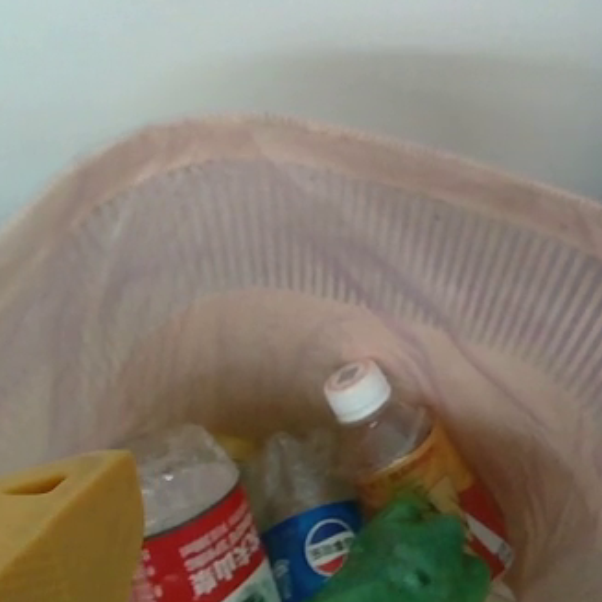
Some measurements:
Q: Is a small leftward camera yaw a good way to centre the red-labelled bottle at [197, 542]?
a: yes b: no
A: a: yes
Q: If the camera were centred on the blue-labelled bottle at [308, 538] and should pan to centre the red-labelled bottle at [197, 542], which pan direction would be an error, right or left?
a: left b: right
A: b: right
